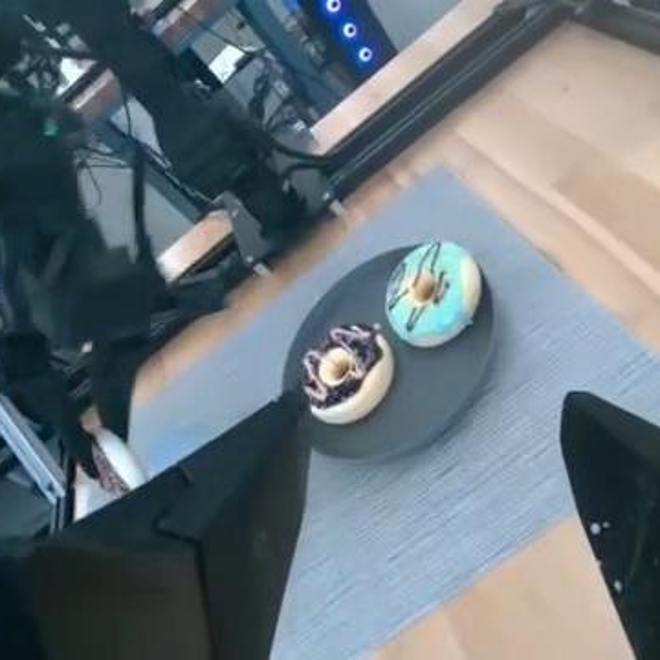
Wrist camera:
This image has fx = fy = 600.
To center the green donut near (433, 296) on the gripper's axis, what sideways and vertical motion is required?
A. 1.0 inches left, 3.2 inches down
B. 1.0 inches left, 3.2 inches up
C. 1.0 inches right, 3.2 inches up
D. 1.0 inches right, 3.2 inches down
D
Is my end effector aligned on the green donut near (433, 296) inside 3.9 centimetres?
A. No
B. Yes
A
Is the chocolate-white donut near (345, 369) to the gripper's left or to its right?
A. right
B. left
B
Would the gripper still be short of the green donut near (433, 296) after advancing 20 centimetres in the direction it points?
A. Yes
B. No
A
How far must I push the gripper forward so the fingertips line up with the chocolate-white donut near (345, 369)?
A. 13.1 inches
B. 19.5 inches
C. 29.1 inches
A
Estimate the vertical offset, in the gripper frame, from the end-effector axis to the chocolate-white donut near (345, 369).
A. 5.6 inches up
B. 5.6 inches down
B
